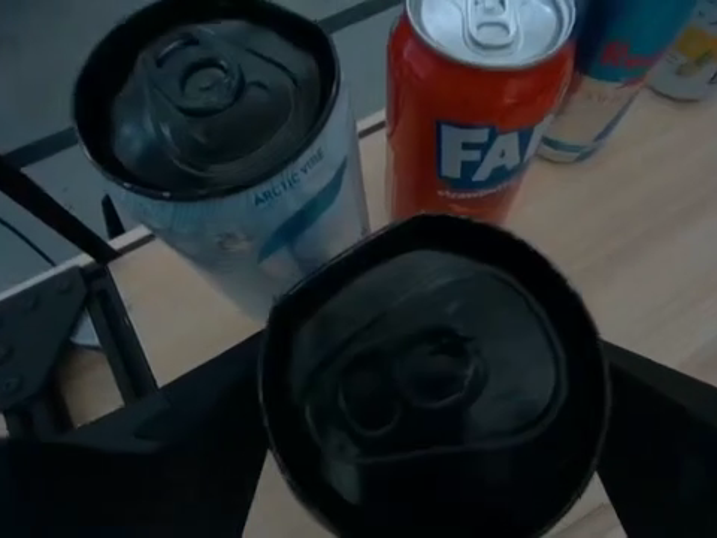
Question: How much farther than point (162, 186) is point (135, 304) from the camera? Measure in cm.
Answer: about 15.6 centimeters

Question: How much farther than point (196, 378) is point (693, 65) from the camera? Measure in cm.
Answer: about 18.0 centimeters

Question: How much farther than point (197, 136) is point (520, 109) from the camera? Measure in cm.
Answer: about 5.6 centimeters

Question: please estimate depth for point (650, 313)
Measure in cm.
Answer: about 23.3 centimeters

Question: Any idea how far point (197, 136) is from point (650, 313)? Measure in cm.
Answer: about 22.9 centimeters

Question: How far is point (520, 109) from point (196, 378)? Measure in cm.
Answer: about 12.9 centimeters

